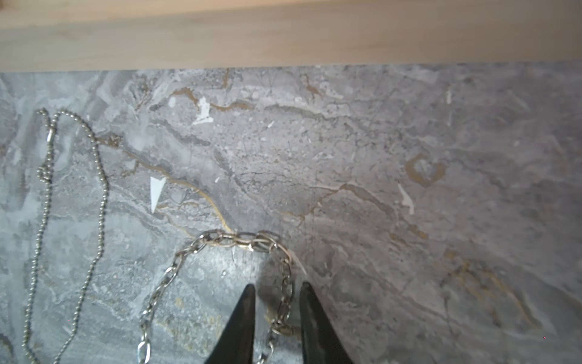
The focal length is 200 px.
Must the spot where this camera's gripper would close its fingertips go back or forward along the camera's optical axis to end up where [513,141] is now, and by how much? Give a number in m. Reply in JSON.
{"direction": "back", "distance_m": 0.017}

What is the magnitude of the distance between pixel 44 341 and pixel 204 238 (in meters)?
0.146

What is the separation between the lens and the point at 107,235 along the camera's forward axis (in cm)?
12.4

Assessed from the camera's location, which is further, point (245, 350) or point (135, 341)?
point (135, 341)

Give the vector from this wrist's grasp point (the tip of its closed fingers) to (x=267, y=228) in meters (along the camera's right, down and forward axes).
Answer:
(-0.006, -0.028, 0.006)

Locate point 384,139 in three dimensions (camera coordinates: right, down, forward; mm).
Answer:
(46, -16, 88)

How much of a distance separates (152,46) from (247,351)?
0.143m

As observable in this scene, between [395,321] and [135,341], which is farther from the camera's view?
[135,341]

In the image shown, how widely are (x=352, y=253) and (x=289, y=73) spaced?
0.083m

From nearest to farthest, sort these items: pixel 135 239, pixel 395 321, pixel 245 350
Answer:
pixel 245 350, pixel 395 321, pixel 135 239

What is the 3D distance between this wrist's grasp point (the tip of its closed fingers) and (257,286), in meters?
0.014

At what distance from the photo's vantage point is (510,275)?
8.0cm

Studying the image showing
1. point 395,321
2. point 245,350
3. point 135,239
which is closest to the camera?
point 245,350

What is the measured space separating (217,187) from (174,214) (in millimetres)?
30

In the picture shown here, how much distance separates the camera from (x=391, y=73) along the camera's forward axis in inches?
3.40

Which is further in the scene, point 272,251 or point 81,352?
point 81,352

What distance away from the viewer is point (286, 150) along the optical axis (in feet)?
0.320

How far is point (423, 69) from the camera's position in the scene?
0.084 metres

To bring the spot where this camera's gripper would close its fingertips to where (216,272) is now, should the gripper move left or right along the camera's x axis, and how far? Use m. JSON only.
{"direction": "left", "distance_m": 0.034}

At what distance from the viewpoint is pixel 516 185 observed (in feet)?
0.258

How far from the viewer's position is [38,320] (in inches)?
5.52

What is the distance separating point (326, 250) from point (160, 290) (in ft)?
0.317

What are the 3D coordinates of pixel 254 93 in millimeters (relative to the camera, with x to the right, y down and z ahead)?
(-12, -39, 100)

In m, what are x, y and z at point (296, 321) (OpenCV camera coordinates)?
(0.008, 0.065, 0.100)

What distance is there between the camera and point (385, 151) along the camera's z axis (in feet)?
0.289

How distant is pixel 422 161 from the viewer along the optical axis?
0.280 feet

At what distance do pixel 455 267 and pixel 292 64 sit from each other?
0.108 m
